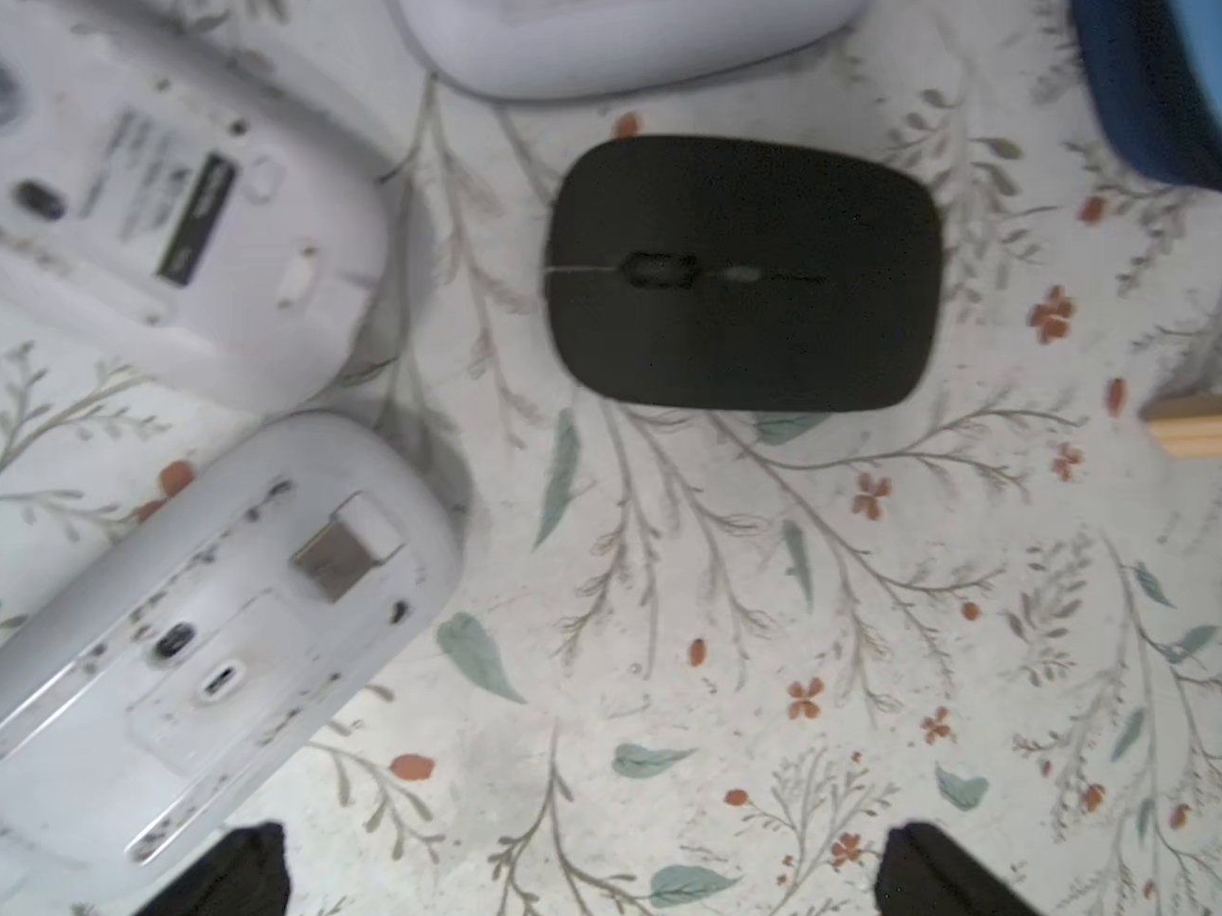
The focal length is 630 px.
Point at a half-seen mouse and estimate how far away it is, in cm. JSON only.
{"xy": [620, 12], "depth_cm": 12.7}
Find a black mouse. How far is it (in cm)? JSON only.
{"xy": [740, 271], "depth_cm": 14.5}
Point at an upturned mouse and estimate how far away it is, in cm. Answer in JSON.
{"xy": [190, 659], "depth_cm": 12.6}
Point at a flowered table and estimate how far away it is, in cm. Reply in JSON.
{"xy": [746, 618], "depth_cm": 18.7}
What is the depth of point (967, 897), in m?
0.076
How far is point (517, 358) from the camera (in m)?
0.158
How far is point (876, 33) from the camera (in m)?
0.167
